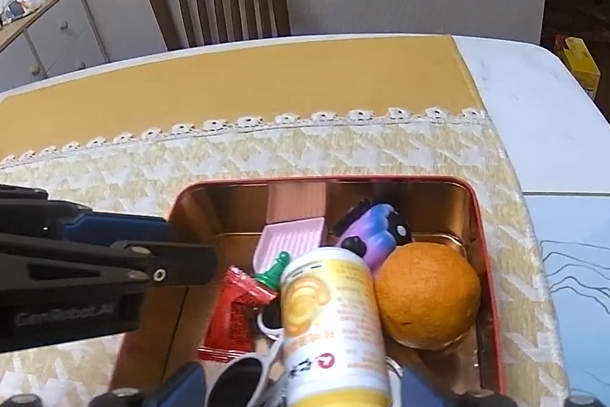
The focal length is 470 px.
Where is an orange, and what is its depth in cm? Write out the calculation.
Location: (427, 289)
Opposite edges: (427, 243), (427, 349)
Size in the image = 349 - 243 = 106 px
Real size ~ 5.1 cm
Distance = focal length * real size / size in the image = 470 * 5.1 / 106 = 22.6 cm
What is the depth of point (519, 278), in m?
0.286
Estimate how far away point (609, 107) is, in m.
1.541
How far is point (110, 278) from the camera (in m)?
0.142
